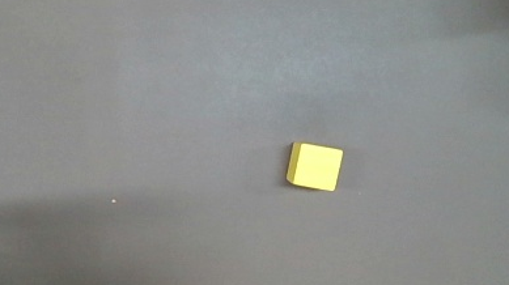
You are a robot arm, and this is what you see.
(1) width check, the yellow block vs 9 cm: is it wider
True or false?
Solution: False.
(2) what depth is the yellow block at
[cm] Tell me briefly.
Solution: Depth: 58.8 cm.
